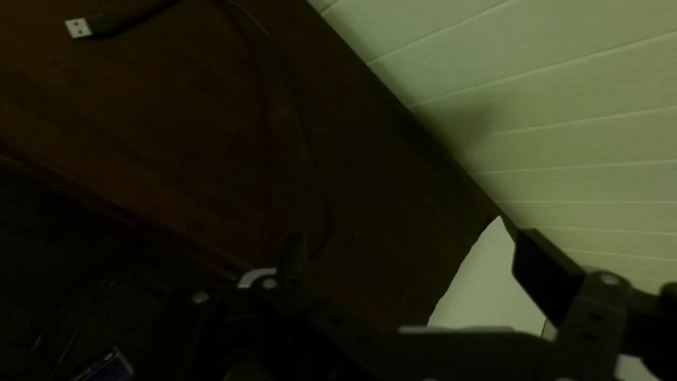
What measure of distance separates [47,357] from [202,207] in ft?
1.104

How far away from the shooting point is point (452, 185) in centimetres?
54.8

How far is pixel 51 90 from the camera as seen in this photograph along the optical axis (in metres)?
0.278

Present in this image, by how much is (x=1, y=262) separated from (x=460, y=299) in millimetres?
580

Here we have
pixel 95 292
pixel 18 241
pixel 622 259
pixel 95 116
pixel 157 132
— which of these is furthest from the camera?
pixel 622 259

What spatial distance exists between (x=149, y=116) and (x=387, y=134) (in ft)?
0.876

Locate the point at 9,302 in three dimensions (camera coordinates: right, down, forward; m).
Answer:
(-0.392, 0.130, 0.459)

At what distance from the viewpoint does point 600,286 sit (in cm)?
11.3

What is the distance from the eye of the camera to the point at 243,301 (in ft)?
0.373

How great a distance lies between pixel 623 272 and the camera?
0.672 m

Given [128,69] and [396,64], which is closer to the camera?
[128,69]

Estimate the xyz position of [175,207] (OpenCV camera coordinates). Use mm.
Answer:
(-140, 12, 328)

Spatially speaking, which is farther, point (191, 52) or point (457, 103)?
point (457, 103)

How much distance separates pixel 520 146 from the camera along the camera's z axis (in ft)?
1.672

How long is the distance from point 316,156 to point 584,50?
27.1cm

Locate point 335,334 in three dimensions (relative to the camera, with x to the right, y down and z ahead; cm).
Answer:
(-0.1, 3.1, 8.6)

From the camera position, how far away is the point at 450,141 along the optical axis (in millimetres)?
565

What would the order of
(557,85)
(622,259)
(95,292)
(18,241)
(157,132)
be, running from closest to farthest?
(157,132)
(557,85)
(18,241)
(95,292)
(622,259)

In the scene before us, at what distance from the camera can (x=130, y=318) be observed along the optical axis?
0.534 meters

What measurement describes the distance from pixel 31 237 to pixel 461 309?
0.565 meters

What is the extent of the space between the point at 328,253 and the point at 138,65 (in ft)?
0.822

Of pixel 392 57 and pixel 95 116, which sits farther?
pixel 392 57

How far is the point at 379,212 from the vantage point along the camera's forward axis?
18.40 inches
